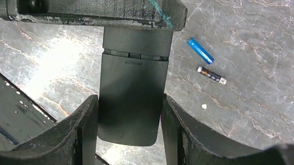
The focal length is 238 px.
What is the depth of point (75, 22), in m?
0.113
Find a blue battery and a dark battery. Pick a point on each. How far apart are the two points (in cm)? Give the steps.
Blue battery: at (200, 50), depth: about 31.3 cm
Dark battery: at (211, 75), depth: about 31.5 cm
Gap in the image plane: about 3.5 cm
Depth gap = 31.5 - 31.3 = 0.2 cm
Distance = sqrt(gap in the image plane^2 + depth gap^2) = sqrt(3.5^2 + 0.2^2) = 3.5 cm
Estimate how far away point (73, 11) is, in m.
0.119
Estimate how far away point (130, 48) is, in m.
0.129
